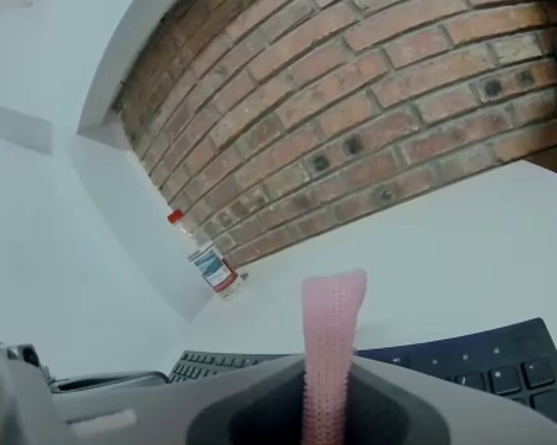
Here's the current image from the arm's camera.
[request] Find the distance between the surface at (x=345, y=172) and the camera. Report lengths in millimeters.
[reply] 422
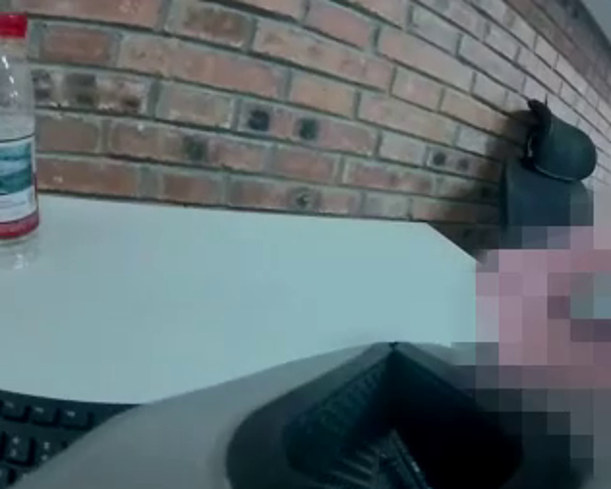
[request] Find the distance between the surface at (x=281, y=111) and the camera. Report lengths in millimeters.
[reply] 425
